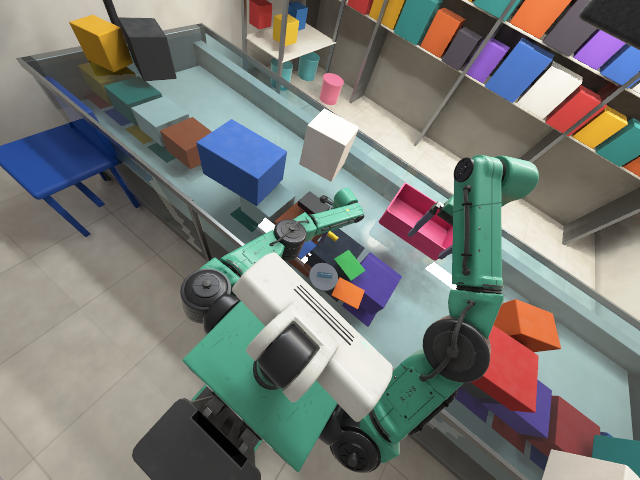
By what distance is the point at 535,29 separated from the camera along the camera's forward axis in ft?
6.718

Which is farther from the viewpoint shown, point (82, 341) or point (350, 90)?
point (350, 90)

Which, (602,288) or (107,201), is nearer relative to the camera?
(107,201)

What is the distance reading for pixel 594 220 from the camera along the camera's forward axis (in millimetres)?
2712

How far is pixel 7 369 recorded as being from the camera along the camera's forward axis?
1289 millimetres

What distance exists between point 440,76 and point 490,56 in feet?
2.076

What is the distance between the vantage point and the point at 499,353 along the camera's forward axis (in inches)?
36.71

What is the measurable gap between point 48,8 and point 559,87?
3.870 metres

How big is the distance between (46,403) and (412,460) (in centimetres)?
204.4

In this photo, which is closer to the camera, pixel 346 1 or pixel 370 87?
pixel 346 1

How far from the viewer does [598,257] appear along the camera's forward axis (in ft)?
9.467

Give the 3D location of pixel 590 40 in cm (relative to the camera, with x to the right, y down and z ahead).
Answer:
(210.9, -155.6, 192.3)

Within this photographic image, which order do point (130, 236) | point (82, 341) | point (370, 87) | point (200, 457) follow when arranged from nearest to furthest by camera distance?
point (200, 457) < point (82, 341) < point (130, 236) < point (370, 87)

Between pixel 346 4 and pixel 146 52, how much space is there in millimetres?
2478

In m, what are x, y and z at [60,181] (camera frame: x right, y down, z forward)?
(-1.433, -0.323, 1.361)

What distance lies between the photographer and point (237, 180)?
1.048 m

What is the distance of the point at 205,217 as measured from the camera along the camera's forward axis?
1.049 m

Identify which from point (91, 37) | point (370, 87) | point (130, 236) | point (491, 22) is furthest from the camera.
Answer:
point (370, 87)

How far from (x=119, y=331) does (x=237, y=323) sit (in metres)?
1.533

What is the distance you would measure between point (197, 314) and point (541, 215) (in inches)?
158.36

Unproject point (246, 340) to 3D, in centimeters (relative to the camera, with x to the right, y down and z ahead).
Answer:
(-13.0, 17.8, 43.6)

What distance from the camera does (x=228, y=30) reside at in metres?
2.572

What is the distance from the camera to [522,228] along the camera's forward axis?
287.9 cm
